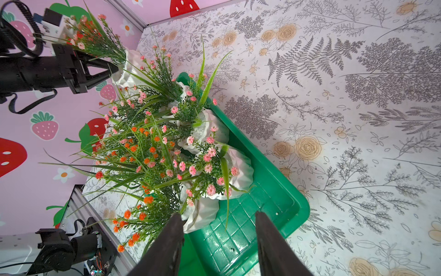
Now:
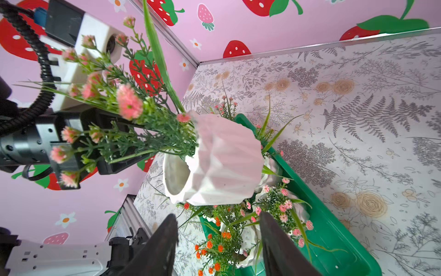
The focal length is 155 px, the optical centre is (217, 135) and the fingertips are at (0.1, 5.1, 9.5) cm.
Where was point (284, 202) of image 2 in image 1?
[207, 151]
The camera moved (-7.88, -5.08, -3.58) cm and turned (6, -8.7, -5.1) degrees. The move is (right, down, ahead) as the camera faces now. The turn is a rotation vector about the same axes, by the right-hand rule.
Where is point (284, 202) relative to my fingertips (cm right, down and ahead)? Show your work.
Match in image 1: (207, 151)
Lens distortion: small
Corrected for the turn = (207, 151) rotated by (-6, 8.7, 5.1) degrees = (228, 168)
Disparity in x = 228 − 284 = -56 px
Pixels from centre = 228 − 217 = 11 px
Depth = (focal length × move right − pixels from centre × move ahead) ÷ disparity = (155 × (-7.88) − 11 × (-3.58)) ÷ (-56) = (-1221.4 − (-39.38)) ÷ (-56) = -1182.02 ÷ (-56) = 21.1 cm
Right of the camera ≈ 9.0 cm
Down from the camera ≈ 8.6 cm
Offset = (right, down, depth) − fingertips = (9.0, 8.6, 21.1) − (0.1, 5.1, 9.5) = (8.9, 3.5, 11.6) cm
Between the fingers? no
